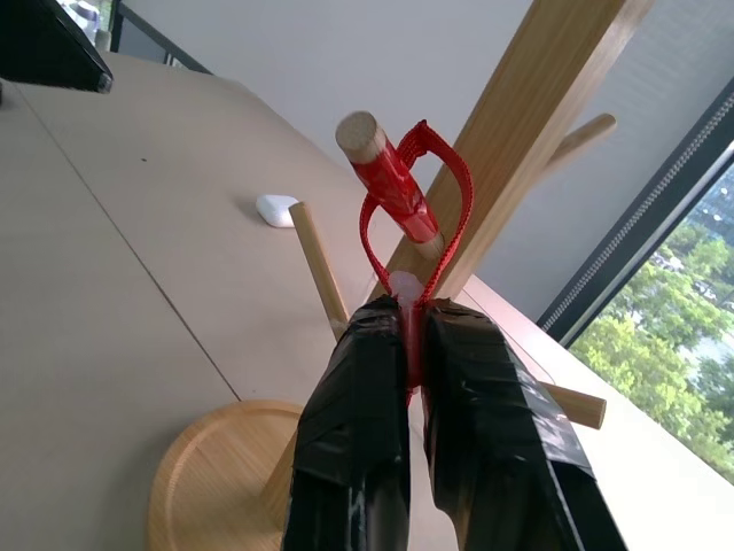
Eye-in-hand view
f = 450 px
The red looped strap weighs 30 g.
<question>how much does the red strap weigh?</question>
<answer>30 g</answer>
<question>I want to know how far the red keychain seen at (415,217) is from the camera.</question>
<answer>About 10.0 centimeters.</answer>
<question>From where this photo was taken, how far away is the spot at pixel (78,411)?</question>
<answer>About 23.5 centimeters.</answer>
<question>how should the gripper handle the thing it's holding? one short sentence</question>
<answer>Keep a firm grip on the strap and line its open loop up with the peg before sliding it on.</answer>
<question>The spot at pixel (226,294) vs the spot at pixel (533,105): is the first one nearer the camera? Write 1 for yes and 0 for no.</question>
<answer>0</answer>
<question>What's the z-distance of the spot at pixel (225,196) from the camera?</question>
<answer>About 49.4 centimeters.</answer>
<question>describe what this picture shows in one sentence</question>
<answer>A black-taped gripper holds a red looped strap by a wooden peg stand on a pale table, with green trees visible through a window.</answer>
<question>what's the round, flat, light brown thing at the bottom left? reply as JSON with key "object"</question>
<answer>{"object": "round wooden base"}</answer>
